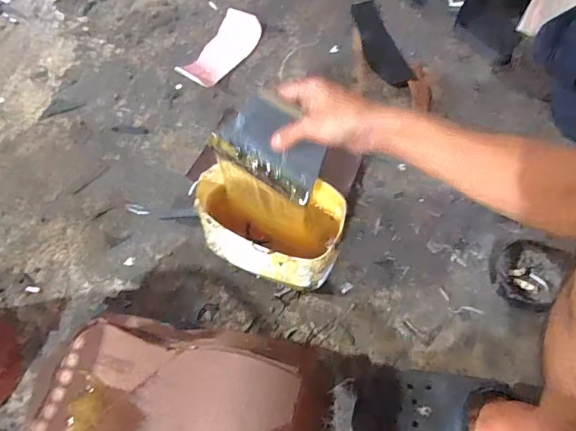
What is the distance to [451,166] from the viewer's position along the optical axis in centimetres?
42.0

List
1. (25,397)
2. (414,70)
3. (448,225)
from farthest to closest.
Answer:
1. (414,70)
2. (448,225)
3. (25,397)

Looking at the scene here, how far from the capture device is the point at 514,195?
406mm

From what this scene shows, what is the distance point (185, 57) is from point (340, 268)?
0.53 metres

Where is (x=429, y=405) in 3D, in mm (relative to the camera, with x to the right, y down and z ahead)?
(171, 229, 509)

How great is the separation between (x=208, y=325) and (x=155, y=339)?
149 mm

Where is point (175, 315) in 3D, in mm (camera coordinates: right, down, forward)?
(-164, 145, 614)

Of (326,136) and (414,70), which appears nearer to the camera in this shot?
(326,136)

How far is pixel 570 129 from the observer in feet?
2.43

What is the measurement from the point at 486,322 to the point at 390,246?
0.567 ft

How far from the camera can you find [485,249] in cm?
64.9

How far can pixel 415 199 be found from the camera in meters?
0.69

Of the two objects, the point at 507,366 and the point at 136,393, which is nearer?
the point at 136,393

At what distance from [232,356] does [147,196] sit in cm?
35.9

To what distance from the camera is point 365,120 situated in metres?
0.42

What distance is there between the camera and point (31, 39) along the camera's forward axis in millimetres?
867

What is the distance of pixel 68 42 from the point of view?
0.87 m

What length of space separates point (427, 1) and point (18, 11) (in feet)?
2.84

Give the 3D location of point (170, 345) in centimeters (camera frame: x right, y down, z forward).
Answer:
(-12.5, 13.9, 45.1)

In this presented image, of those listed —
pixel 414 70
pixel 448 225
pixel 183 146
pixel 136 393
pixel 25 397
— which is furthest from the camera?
pixel 414 70

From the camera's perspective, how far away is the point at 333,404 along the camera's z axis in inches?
21.89

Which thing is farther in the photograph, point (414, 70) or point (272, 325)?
point (414, 70)

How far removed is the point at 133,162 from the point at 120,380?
40.9cm
